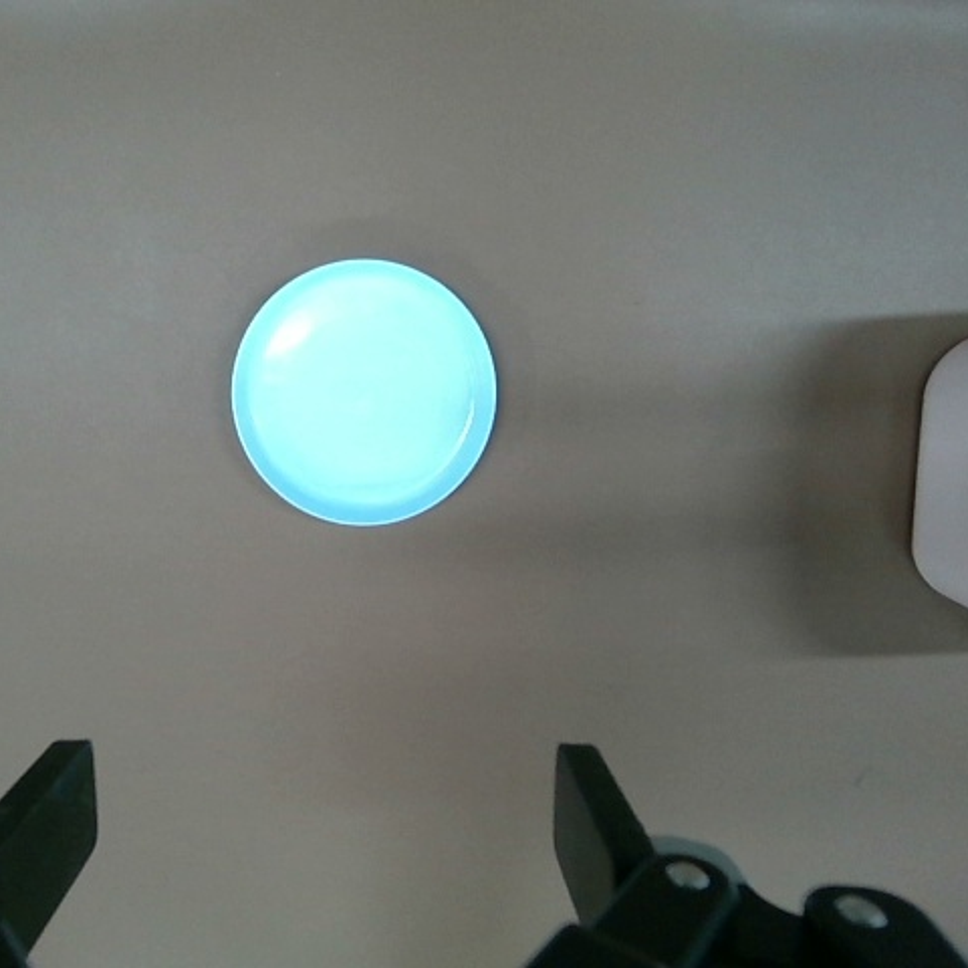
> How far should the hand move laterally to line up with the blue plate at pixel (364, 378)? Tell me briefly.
Should be 3mm right.
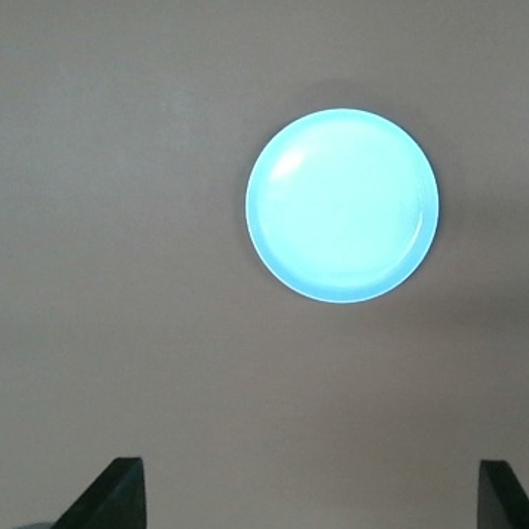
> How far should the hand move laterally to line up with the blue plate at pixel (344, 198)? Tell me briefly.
Should be 7mm right.
